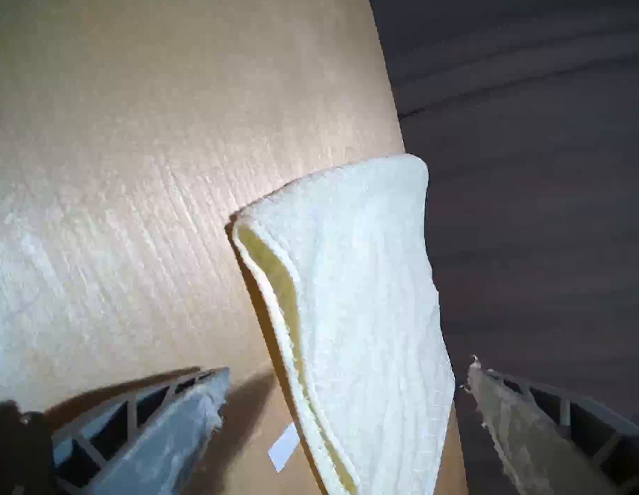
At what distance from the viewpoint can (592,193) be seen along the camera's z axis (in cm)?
78.0

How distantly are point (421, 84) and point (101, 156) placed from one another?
0.955 metres

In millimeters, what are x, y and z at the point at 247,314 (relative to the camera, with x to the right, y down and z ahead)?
(-33, 30, 156)

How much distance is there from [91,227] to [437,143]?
3.154 feet

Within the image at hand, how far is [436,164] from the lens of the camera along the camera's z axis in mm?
950

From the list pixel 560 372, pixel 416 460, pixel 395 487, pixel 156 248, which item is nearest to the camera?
pixel 156 248

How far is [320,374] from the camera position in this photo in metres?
0.181

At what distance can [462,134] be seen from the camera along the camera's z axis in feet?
2.949

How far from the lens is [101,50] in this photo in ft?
0.371

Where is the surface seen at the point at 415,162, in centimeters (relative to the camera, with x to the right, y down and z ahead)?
(10.9, -9.9, 38.8)

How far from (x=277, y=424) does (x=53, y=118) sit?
15.3cm

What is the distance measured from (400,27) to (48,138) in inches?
39.81

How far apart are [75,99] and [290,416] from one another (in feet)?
0.530

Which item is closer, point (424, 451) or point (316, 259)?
point (316, 259)

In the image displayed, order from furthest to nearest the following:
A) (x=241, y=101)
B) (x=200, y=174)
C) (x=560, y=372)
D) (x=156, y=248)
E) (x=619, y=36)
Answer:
(x=560, y=372)
(x=619, y=36)
(x=241, y=101)
(x=200, y=174)
(x=156, y=248)

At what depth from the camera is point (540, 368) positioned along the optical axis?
0.927 meters

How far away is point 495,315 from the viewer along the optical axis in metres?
0.964

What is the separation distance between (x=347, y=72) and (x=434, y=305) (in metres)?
0.285

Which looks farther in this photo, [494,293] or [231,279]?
[494,293]

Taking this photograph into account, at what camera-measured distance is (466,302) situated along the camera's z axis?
998mm

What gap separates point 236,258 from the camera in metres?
0.157

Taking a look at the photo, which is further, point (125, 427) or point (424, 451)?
point (424, 451)

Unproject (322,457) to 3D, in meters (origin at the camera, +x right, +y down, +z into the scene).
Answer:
(0.000, 0.117, 0.177)
